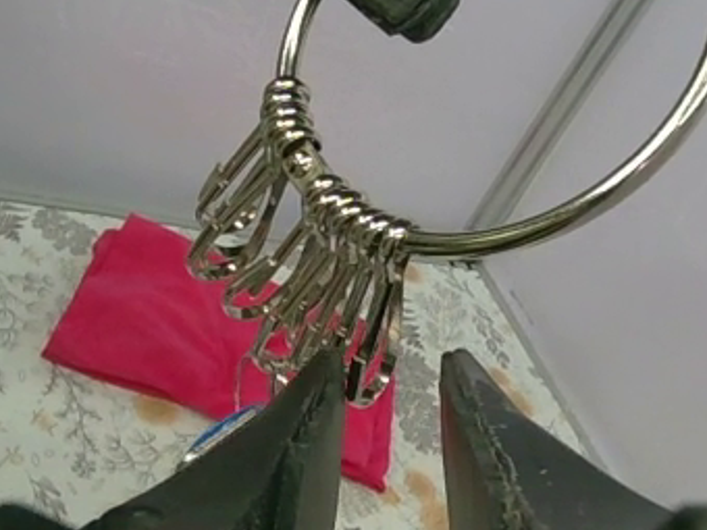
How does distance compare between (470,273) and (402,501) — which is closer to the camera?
(402,501)

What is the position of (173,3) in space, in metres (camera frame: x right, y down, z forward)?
(-0.170, -0.248, 0.778)

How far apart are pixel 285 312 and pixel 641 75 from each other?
0.862m

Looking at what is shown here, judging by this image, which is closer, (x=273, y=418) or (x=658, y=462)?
(x=273, y=418)

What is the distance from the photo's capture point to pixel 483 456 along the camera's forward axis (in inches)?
3.75

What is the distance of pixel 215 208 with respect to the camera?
0.523 ft

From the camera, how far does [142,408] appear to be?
2.180 feet

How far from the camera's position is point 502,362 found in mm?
936

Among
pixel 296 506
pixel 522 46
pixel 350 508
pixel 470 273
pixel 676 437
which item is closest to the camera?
pixel 296 506

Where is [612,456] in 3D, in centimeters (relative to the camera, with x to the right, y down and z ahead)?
(28.9, 21.4, 89.3)

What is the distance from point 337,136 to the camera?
3.098ft

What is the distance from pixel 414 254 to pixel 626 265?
32.43 inches

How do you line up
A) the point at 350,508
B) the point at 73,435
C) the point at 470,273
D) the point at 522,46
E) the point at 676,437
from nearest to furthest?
1. the point at 73,435
2. the point at 350,508
3. the point at 676,437
4. the point at 522,46
5. the point at 470,273

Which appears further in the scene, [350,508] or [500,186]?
[500,186]

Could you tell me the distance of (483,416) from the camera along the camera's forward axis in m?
0.108

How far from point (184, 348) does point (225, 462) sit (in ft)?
2.013

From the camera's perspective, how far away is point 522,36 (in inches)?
36.38

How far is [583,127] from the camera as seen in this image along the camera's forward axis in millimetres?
981

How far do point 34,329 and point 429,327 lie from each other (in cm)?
42.8

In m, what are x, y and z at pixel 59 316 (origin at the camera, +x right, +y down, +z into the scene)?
(-0.249, 0.044, 0.702)

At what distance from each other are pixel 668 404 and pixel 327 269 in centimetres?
78.1

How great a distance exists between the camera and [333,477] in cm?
13.4

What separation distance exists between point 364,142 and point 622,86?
308 millimetres
